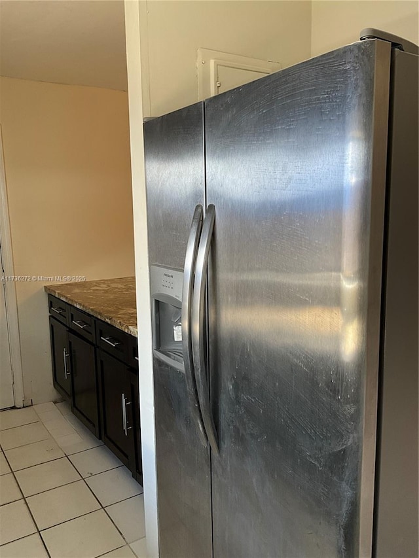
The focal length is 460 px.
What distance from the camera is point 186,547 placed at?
1.60m

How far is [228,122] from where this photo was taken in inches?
46.2

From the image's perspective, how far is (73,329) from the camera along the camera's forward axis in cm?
312

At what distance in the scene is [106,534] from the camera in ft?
7.12

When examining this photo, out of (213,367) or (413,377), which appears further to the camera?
(213,367)

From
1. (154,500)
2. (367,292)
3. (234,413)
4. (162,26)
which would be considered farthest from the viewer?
(154,500)

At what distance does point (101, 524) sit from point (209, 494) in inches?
43.5

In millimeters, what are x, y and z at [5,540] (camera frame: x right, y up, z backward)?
(-957, -1226, -2143)

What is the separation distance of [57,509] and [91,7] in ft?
8.11

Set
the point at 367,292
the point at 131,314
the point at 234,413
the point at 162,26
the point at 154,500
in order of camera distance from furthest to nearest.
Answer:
the point at 131,314, the point at 154,500, the point at 162,26, the point at 234,413, the point at 367,292

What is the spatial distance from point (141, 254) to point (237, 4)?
1.01 metres

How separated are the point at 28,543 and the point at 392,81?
2.36m

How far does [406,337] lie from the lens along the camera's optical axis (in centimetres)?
95

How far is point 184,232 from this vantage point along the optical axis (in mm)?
1420

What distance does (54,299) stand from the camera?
3.43 meters

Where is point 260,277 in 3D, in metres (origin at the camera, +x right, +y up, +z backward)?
(0.12, 0.00, -1.10)

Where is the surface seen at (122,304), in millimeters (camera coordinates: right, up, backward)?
(-541, -159, -2848)

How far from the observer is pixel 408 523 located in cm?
104

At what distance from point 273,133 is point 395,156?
274 millimetres

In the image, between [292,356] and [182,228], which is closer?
[292,356]

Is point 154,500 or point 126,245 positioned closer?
point 154,500

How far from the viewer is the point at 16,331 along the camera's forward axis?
137 inches

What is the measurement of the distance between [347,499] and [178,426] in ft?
2.38
